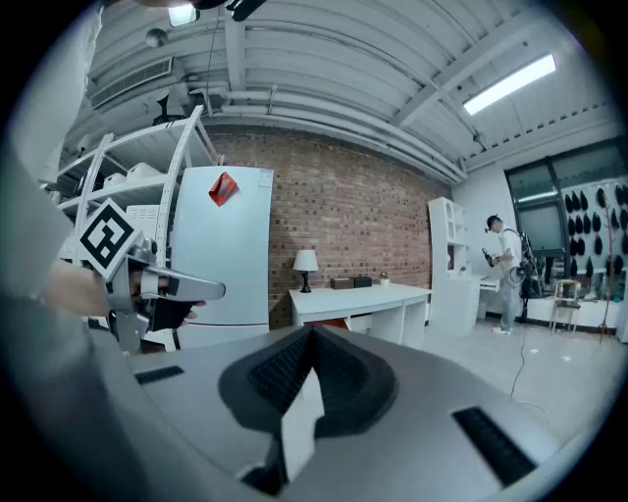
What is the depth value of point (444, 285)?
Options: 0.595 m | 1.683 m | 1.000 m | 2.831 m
1.683 m

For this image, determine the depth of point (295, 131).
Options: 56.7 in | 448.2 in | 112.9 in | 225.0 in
56.7 in

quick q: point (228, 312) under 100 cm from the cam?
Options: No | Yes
Yes

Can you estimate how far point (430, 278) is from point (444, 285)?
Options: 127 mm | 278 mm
278 mm

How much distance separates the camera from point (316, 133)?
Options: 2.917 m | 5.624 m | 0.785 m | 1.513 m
1.513 m

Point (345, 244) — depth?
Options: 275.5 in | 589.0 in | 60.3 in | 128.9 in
60.3 in

